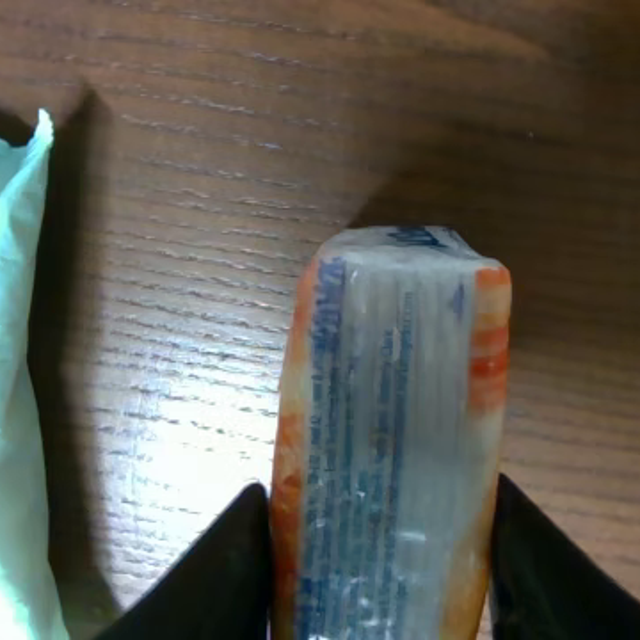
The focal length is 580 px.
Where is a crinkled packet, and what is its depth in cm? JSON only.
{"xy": [393, 376], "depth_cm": 7.4}
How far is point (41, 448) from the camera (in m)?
0.125
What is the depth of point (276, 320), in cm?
12.4
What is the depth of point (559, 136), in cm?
11.4
